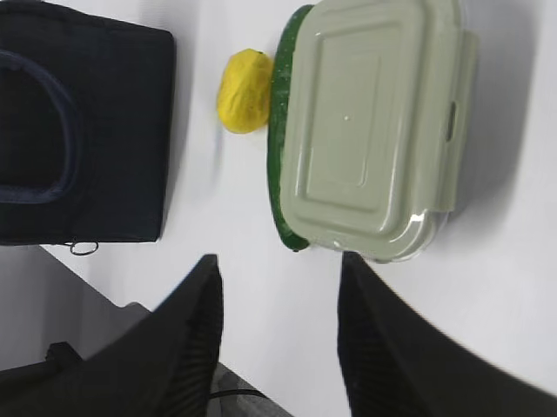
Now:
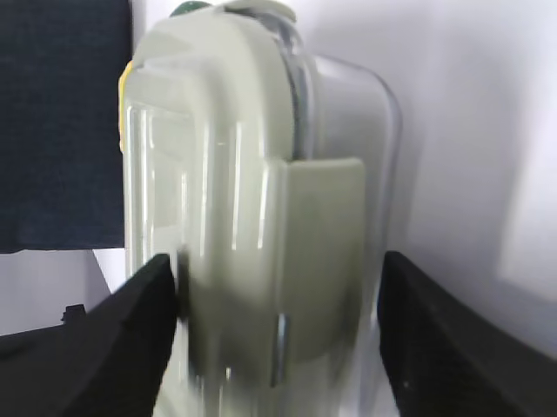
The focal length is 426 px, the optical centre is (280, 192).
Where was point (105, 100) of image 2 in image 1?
[164, 116]
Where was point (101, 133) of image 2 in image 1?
[159, 141]
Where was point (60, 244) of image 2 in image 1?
[118, 236]
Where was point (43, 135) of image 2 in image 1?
[121, 138]
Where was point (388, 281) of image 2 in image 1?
on the gripper
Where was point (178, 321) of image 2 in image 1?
on the gripper
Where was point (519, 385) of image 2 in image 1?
on the gripper
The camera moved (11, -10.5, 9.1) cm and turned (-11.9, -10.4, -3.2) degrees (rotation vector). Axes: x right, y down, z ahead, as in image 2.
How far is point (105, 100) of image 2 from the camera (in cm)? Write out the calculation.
In image 1: (164, 116)
Lens distortion: small
Corrected for the turn = (164, 116) rotated by (11.9, 10.4, 3.2) degrees = (247, 19)
Disparity in x = 247 - 105 = 142 px
Pixels from centre = 247 - 280 = -33 px
Depth = (focal length * move right - pixels from centre * move ahead) / disparity = (426 * 11 - (-33) * 9.1) / 142 = (4686 - (-300.3)) / 142 = 4986.3 / 142 = 35.1 cm
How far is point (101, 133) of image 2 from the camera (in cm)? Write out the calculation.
In image 1: (159, 141)
Lens distortion: small
Corrected for the turn = (159, 141) rotated by (11.9, 10.4, 3.2) degrees = (241, 46)
Disparity in x = 241 - 101 = 140 px
Pixels from centre = 241 - 280 = -39 px
Depth = (focal length * move right - pixels from centre * move ahead) / disparity = (426 * 11 - (-39) * 9.1) / 140 = (4686 - (-354.9)) / 140 = 5040.9 / 140 = 36.0 cm
